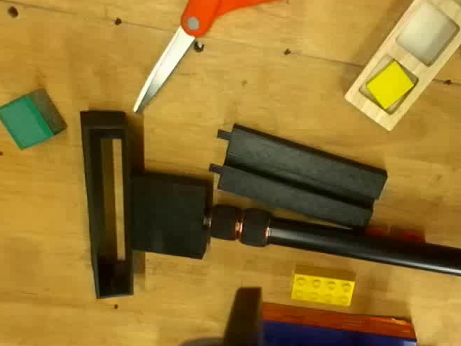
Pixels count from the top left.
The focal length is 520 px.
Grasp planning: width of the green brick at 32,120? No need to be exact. Approximately 4 centimeters.
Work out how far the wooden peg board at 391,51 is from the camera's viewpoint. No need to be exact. Somewhere near 44 centimeters.
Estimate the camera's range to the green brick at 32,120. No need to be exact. Approximately 46 centimeters.
